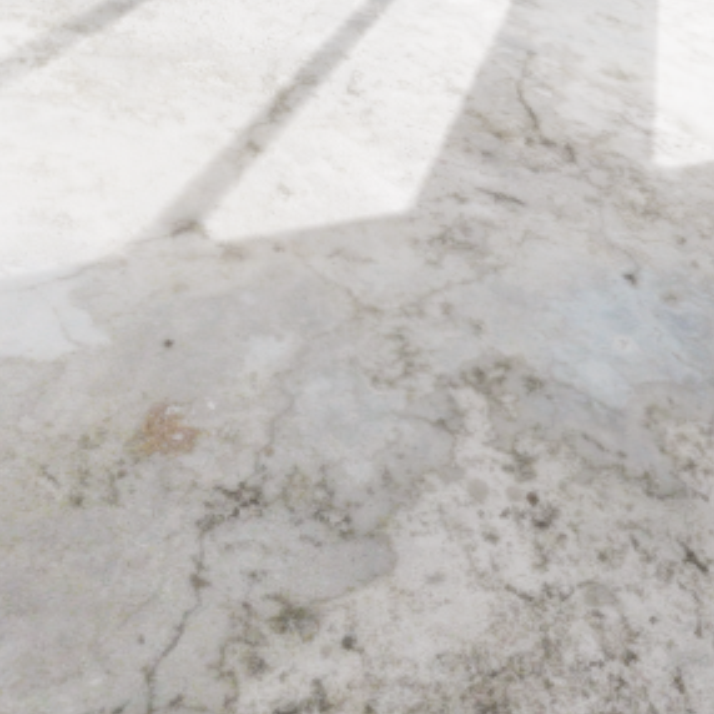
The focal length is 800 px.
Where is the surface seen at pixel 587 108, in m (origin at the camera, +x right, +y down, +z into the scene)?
(1.16, -1.22, 3.89)

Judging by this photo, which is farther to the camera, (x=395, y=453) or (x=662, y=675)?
(x=395, y=453)

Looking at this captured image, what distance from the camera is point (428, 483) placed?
2013mm

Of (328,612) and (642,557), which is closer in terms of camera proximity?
(328,612)

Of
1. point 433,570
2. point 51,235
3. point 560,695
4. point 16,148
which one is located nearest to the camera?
point 560,695

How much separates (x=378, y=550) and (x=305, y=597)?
21 centimetres

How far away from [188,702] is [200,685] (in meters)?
0.04

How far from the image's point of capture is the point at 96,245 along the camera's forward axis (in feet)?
8.21

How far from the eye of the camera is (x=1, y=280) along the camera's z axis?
7.65 ft

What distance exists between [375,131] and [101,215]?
122 centimetres

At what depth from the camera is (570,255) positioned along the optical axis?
9.50ft

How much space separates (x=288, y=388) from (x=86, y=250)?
0.77 m

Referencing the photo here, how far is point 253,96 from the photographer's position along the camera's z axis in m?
3.36

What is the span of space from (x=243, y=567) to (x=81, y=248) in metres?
1.18

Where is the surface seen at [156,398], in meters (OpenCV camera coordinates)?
(-0.49, 0.11, 2.10)

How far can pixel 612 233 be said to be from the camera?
307 centimetres

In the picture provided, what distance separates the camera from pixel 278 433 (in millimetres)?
2067

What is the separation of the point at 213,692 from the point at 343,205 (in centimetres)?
178

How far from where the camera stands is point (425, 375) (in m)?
2.30

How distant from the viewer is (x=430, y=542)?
1880 mm

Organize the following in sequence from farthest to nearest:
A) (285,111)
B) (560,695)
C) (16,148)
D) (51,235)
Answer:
(285,111)
(16,148)
(51,235)
(560,695)

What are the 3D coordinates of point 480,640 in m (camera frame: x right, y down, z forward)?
(0.28, 0.63, 1.71)

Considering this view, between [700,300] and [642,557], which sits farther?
[700,300]
